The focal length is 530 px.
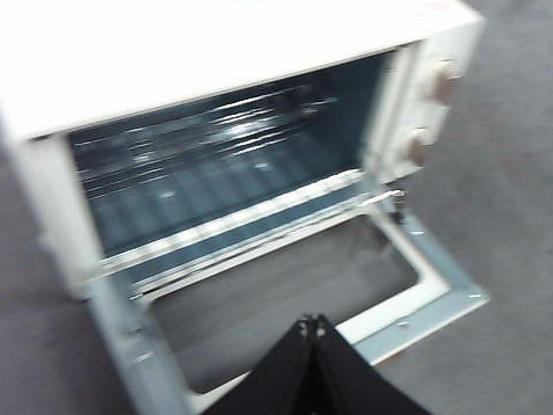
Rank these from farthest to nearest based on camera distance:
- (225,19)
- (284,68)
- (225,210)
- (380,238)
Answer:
(380,238)
(225,210)
(225,19)
(284,68)

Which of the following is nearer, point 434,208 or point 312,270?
point 312,270

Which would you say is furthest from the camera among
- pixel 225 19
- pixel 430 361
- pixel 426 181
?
pixel 426 181

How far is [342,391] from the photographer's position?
0.292ft

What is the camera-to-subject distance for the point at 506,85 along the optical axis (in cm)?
70.2

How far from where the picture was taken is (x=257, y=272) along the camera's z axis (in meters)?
0.482

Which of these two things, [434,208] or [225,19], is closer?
[225,19]

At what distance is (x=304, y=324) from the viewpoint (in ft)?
0.396

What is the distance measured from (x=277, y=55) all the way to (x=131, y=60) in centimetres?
9.2

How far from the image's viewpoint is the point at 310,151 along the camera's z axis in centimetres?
54.2

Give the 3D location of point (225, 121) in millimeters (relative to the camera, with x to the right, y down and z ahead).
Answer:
(-51, -87, 540)

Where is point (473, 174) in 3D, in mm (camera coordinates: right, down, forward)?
(225, -38, 589)

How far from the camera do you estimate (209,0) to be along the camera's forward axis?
390 millimetres

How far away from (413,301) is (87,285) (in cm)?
26.0

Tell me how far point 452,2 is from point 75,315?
0.397m

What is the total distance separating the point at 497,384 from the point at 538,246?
0.559 feet

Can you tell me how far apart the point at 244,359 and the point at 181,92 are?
0.729 feet

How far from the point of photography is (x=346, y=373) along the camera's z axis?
0.095 metres

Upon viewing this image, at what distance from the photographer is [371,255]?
1.657 feet

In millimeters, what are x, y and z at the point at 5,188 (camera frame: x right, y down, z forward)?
(-254, -17, 517)

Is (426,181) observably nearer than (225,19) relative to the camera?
No

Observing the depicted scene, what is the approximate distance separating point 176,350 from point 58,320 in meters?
0.098

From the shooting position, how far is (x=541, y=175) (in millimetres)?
598
